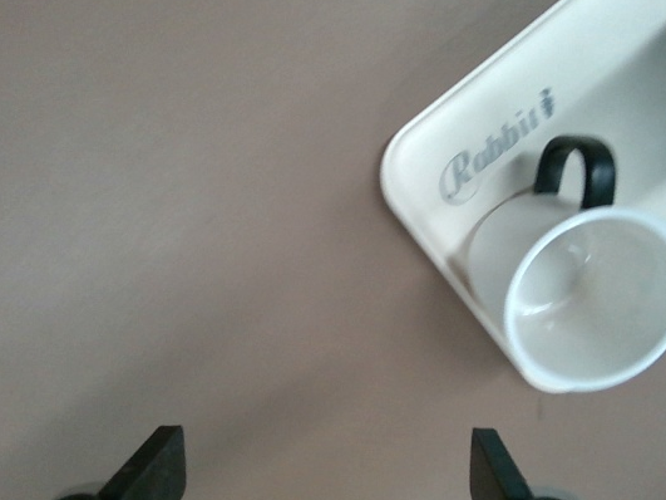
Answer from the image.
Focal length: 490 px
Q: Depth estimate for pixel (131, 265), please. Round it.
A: Its depth is about 32cm.
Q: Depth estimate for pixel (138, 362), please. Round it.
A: Its depth is about 33cm.
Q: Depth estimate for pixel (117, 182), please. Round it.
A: Its depth is about 30cm.
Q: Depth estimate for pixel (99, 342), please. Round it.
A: Its depth is about 33cm.
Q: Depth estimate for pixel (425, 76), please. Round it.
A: Its depth is about 29cm.
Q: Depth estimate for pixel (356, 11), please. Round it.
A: Its depth is about 28cm.
